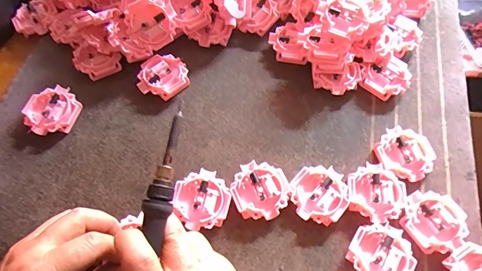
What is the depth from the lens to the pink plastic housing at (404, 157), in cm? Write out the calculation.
Opposite edges: (381, 135), (432, 171)
Physical size across the view: about 6.2 cm
Apparent size = sqrt((432 - 381)^2 + (171 - 135)^2) = 62 px
Focal length: about 340 px
Depth = focal length * physical size / apparent size = 340 * 6.2 / 62 = 34.0 cm
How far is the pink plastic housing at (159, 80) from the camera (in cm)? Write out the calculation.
Opposite edges: (136, 84), (189, 84)
Physical size across the view: about 5.9 cm
Apparent size = 189 - 136 = 53 px
Depth = focal length * physical size / apparent size = 340 * 5.9 / 53 = 37.8 cm
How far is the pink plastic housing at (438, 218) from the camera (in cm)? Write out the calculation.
Opposite edges: (399, 222), (465, 222)
Physical size across the view: about 6.1 cm
Apparent size = 465 - 399 = 66 px
Depth = focal length * physical size / apparent size = 340 * 6.1 / 66 = 31.4 cm
